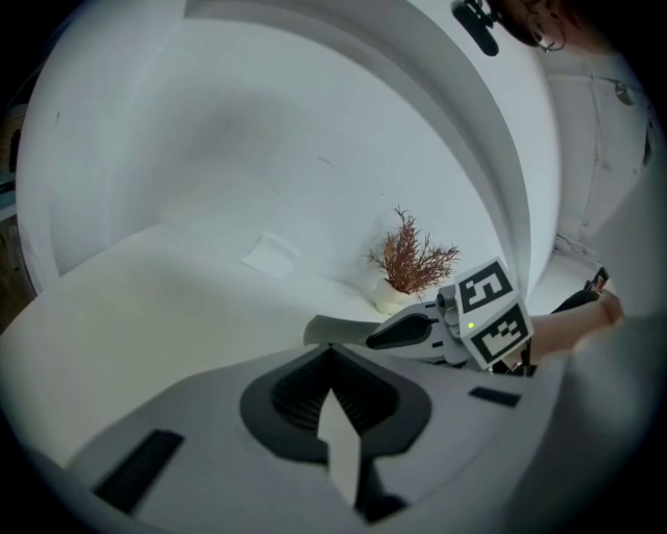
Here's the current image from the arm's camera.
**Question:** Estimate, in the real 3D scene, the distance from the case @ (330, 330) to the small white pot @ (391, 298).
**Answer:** 24.8 centimetres.

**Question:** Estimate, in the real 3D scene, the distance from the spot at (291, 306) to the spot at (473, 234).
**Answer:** 84.4 centimetres.

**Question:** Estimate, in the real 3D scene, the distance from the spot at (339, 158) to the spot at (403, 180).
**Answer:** 20.0 centimetres.

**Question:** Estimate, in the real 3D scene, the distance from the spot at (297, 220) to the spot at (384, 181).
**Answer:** 25.4 centimetres.

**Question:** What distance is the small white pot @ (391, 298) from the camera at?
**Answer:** 40.8 centimetres.

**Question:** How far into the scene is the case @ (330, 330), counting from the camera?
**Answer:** 22.1 centimetres.

